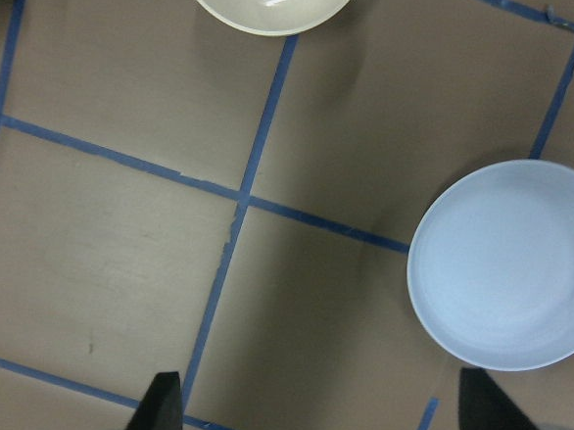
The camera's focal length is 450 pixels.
Input: What's the distance between pixel <563, 276> and pixel <271, 358>? Report lengths in millimeters.
Output: 295
Input: Estimate how far from the lens pixel <563, 276> is. Report lengths in millimeters.
Output: 440
Input: If I'm looking through this camera, how far away is pixel <223, 241>? Report lengths in millimeters.
Output: 437
